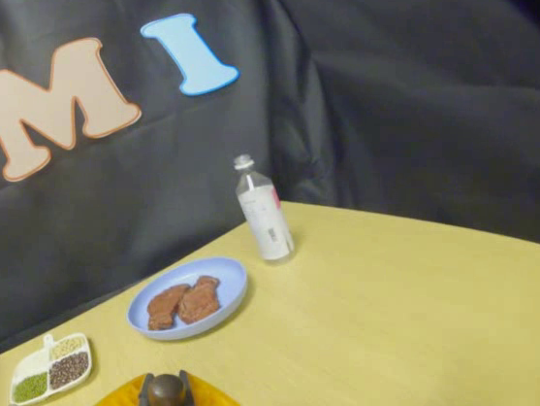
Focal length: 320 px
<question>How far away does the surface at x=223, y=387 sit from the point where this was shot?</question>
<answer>~28.8 centimeters.</answer>
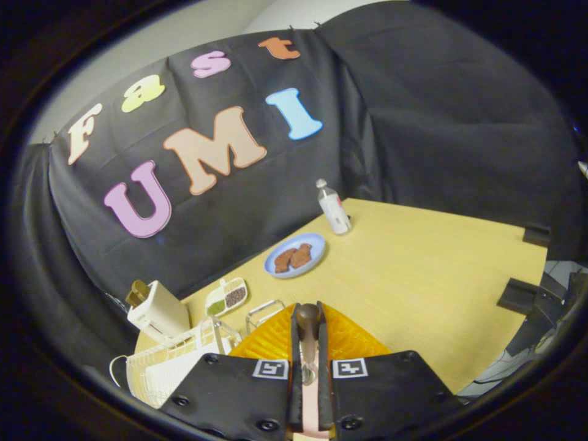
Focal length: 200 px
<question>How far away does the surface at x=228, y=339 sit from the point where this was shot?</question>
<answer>~35.6 centimeters.</answer>
